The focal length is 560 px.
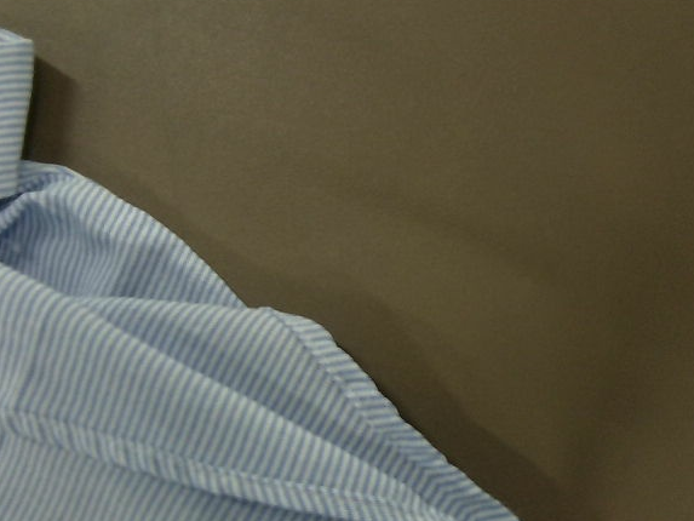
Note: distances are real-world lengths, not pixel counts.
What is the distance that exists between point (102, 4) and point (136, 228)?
0.239 ft

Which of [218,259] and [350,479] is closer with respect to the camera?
[350,479]

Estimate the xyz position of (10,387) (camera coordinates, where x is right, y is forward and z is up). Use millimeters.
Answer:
(-94, 156, -35)

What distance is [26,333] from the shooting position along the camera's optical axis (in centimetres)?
15.5

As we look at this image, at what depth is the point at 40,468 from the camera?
0.516ft

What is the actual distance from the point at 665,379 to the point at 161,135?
15.5 centimetres

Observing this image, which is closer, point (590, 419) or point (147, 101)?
point (590, 419)

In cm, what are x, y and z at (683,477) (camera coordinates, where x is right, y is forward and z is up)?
(8.6, 14.3, -5.5)

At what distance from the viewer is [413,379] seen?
15.3 cm

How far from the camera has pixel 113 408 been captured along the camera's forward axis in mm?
152

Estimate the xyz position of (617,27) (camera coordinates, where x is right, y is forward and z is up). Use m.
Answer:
(0.074, 0.152, 0.064)

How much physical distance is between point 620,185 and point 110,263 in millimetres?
142

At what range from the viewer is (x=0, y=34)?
168 millimetres

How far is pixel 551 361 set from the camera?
0.149 metres

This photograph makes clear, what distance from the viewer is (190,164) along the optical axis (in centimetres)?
16.5

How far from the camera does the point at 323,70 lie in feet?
0.530

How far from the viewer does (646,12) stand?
5.94 inches

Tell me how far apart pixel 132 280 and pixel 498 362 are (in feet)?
0.343

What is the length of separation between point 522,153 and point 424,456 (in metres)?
0.085

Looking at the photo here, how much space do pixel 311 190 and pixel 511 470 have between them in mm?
93
